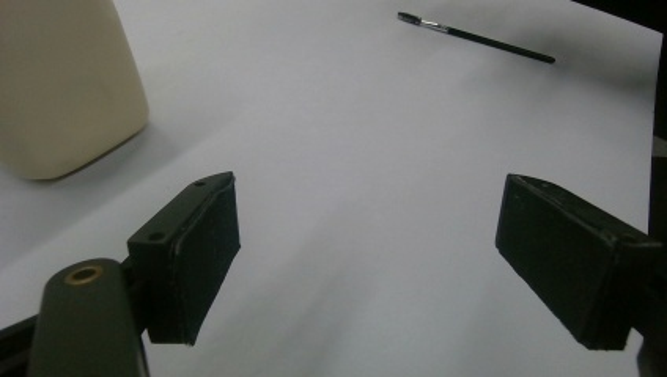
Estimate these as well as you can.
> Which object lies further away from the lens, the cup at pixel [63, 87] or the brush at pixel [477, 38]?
the brush
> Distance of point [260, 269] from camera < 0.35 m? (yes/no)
yes
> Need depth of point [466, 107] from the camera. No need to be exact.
roughly 0.29 m
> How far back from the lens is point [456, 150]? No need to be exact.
roughly 0.26 m
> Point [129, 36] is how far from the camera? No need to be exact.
roughly 0.29 m
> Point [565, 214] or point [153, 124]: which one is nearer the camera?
point [565, 214]
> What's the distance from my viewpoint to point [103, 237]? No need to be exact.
roughly 0.18 m
